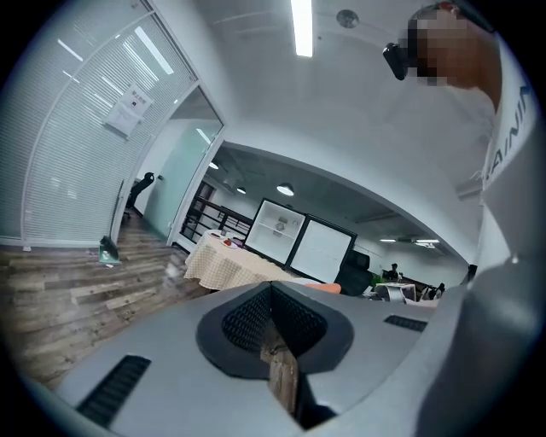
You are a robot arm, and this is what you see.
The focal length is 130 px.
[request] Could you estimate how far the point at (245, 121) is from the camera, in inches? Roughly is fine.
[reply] 85 inches
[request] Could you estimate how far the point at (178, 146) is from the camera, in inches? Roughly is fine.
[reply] 79 inches
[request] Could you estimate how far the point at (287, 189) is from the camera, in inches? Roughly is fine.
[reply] 134 inches
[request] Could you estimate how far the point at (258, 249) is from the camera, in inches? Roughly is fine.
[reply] 41 inches
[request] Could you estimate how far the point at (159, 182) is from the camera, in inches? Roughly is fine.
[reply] 77 inches
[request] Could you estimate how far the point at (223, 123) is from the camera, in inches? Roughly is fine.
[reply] 75 inches
